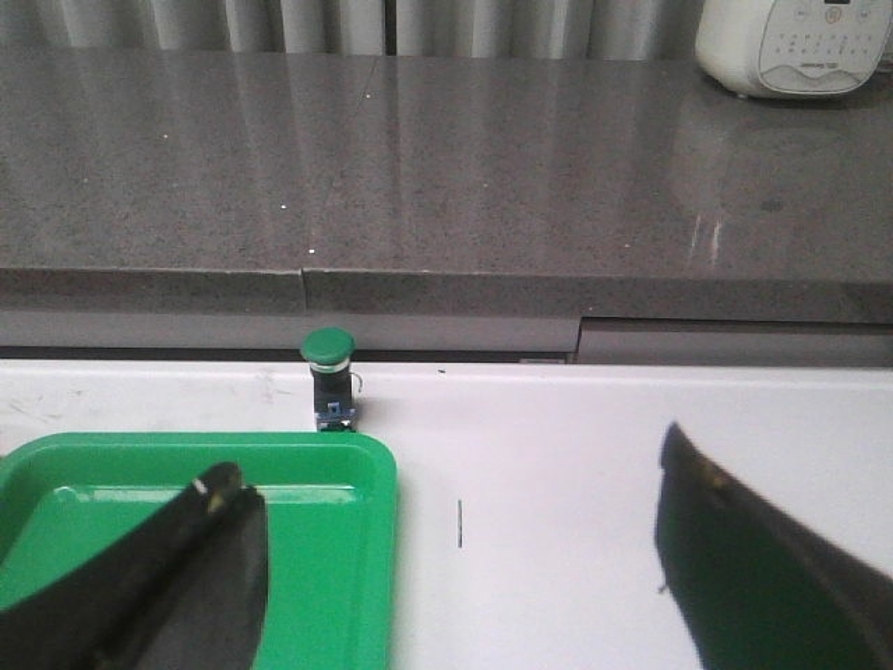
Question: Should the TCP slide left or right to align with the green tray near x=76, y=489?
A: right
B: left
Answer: B

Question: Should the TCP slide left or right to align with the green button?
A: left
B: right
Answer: A

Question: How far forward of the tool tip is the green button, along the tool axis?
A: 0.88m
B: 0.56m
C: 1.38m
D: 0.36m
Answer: D

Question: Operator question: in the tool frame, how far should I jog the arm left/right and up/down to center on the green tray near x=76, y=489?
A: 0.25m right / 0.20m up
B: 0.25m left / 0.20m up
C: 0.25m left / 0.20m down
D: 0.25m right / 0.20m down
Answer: C

